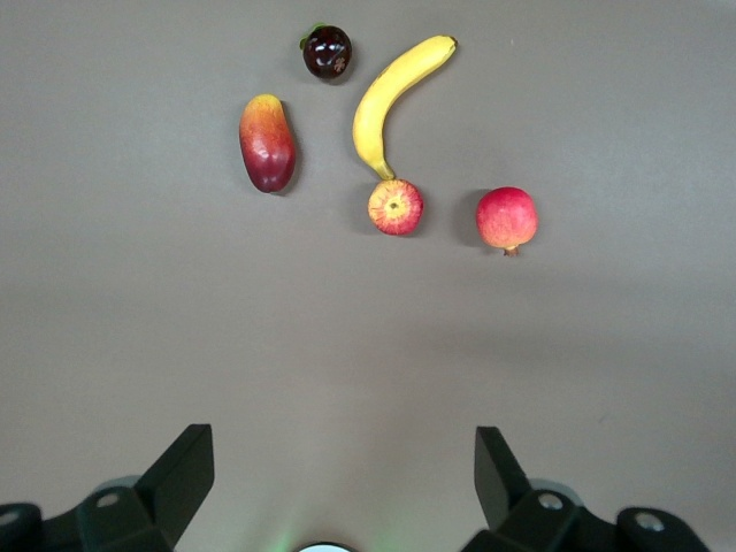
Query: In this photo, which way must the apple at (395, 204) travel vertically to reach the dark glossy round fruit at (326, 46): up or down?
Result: up
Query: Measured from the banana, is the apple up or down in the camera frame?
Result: down
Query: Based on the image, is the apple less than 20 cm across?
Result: yep
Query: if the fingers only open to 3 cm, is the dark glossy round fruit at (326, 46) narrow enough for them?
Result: nope
